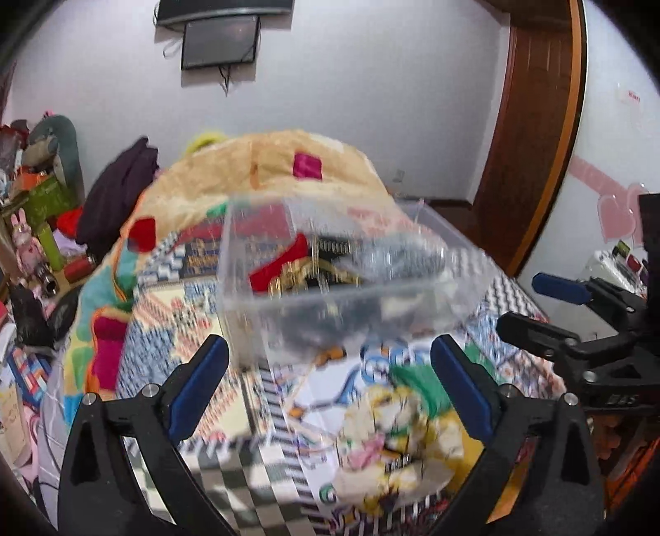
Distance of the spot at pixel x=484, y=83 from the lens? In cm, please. 135.9 cm.
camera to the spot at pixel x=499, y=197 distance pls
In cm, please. 170.6 cm.
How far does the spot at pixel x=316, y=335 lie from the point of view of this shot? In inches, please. 7.3 in.
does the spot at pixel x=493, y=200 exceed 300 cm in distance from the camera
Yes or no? No.
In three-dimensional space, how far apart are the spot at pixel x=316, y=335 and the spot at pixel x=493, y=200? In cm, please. 220.9 cm.
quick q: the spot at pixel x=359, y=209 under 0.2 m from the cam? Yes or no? No.
